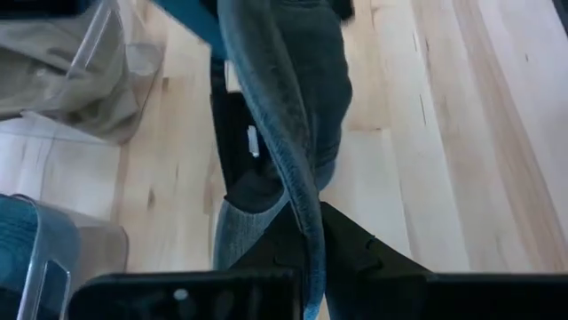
[INFO] the spot at x=66, y=42 camera range: 0.287 meters
[INFO] closer: the spot at x=411, y=116 or the spot at x=36, y=137: the spot at x=411, y=116
[INFO] the spot at x=52, y=182/the spot at x=457, y=262 farther from lens: the spot at x=52, y=182
[INFO] distance camera to the spot at x=485, y=106: 0.308 meters
[INFO] Euclidean distance the spot at x=36, y=137 to the spot at x=57, y=176: 0.069 meters
[INFO] the spot at x=57, y=176 distance from lens: 0.349 meters
